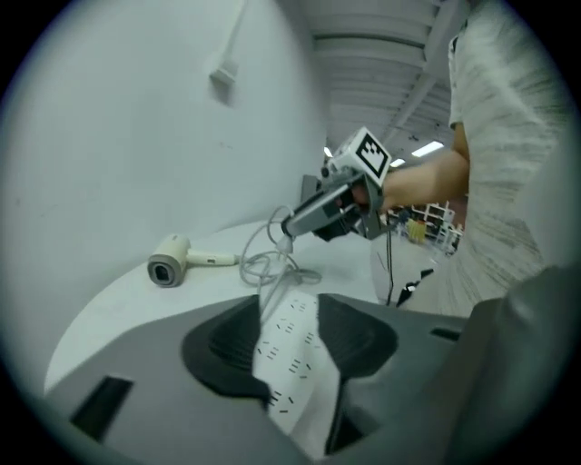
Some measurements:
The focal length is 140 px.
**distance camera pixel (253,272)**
310 mm

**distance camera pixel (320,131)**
1397 mm

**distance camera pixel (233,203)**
540 mm

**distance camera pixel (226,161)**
446 mm

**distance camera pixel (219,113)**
345 mm

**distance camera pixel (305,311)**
196 mm

